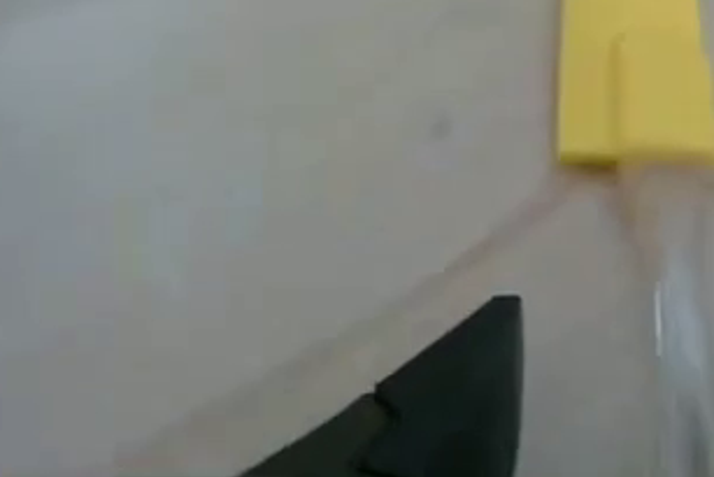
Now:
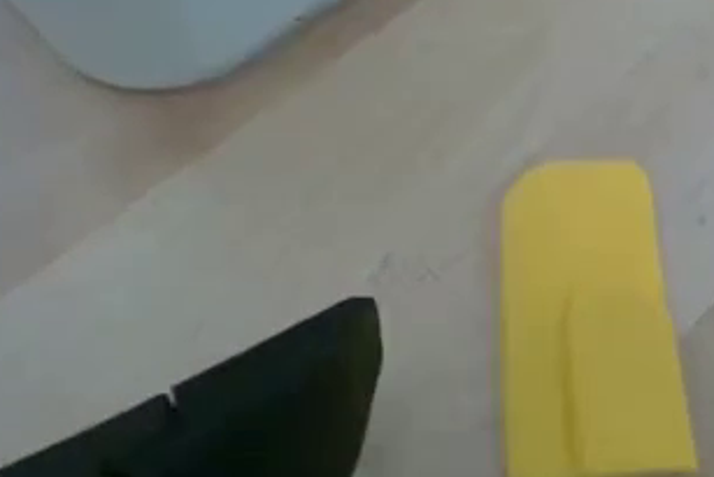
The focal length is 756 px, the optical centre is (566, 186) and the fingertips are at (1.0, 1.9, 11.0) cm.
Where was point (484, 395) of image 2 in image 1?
[541, 100]
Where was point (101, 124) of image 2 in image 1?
out of view
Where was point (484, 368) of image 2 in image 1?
[543, 83]
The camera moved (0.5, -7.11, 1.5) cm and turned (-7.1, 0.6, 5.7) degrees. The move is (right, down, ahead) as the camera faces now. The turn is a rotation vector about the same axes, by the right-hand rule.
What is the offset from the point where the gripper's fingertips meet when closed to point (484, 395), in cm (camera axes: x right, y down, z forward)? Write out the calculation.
In image 1: (541, 100)
Lens distortion: small
Without the rotation = (541, 100) rotated by (7.1, -0.6, -5.7) degrees = (519, 7)
Disparity in y = 7 - 395 = -388 px
Pixels from centre = 7 - 186 = -179 px
Depth = (focal length * move down - pixels from centre * move ahead) / disparity = (756 * (-7.11) - (-179) * 1.5) / (-388) = (-5375.16 - (-268.5)) / (-388) = -5106.66 / (-388) = 13.2 cm
Right of the camera = (x - centre x) * depth / focal length = (484 - 566) * 13.2 / 756 = -1.4 cm
Down from the camera = (y - centre y) * depth / focal length = (395 - 186) * 13.2 / 756 = 3.6 cm
From the fingertips = (right, down, depth) - fingertips = (-1.4, 3.6, 13.2) - (1.0, 1.9, 11.0) = (-2.4, 1.7, 2.2) cm
Would closing now pinch that exact spot? no
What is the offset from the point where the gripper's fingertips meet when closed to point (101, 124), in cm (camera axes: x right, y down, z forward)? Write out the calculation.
In image 1: out of view, so can't triangulate
Depth by eye ~ 14.5 cm
Right of the camera = (x - centre x) * depth / focal length = (101 - 566) * 14.5 / 756 = -8.9 cm
Down from the camera = (y - centre y) * depth / focal length = (124 - 186) * 14.5 / 756 = -1.2 cm
From the fingertips = (right, down, depth) - fingertips = (-8.9, -1.2, 14.5) - (1.0, 1.9, 11.0) = (-9.9, -3.1, 3.5) cm
Would closing now pinch that exact spot? no
